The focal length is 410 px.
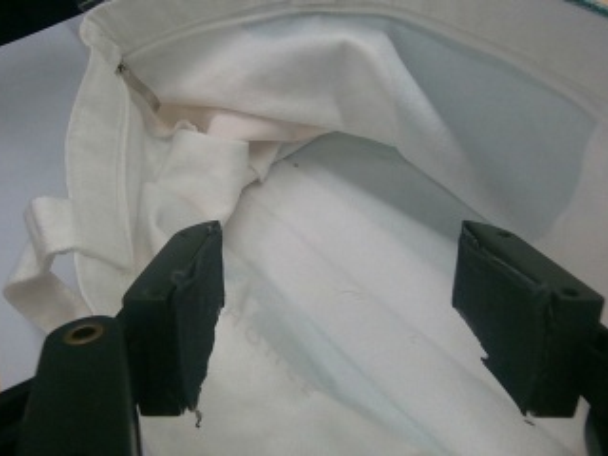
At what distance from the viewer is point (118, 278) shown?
6.43 inches

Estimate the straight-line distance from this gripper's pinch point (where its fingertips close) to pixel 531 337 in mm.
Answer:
52

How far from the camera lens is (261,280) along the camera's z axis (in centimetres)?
22.7

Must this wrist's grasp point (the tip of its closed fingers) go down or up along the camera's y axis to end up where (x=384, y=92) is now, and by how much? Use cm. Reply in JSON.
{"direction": "up", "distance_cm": 7.7}

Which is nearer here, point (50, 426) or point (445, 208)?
point (50, 426)

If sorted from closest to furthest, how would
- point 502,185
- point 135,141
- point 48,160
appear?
point 502,185
point 135,141
point 48,160

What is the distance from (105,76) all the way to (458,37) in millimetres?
169

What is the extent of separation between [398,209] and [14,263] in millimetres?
244

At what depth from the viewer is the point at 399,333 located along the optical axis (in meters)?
0.201

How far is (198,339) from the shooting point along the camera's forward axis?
0.080 m

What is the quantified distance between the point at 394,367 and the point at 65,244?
0.148 metres

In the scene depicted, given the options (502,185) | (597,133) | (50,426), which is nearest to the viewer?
(50,426)

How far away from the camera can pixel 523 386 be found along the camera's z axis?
0.076 meters

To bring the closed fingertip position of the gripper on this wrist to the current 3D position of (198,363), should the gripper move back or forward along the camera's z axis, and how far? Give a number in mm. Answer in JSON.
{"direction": "back", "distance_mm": 32}

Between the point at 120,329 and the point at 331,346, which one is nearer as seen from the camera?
the point at 120,329

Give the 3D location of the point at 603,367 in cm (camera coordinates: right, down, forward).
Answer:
(4.8, 2.2, 6.5)

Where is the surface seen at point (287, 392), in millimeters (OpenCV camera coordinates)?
(-7, 67, 167)

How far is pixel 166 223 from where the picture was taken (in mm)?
193

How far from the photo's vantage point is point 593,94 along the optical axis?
0.146 m

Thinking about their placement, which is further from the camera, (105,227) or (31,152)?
(31,152)

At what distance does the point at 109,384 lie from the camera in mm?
56

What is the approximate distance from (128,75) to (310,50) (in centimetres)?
10.4

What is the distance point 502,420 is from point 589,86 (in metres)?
0.136

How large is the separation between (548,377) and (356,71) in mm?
174

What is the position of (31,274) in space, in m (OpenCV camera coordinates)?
(-0.116, 0.020, 0.175)

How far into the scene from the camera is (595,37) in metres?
0.135

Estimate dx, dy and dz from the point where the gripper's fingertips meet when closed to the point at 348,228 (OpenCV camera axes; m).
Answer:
(0.017, -0.008, 0.128)
